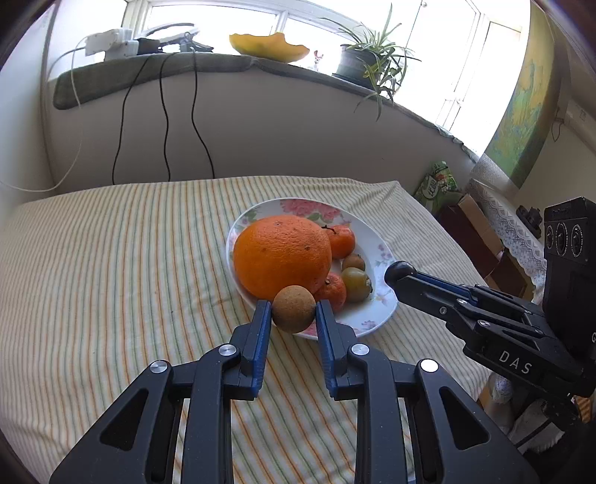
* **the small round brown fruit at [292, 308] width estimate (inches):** 0.9
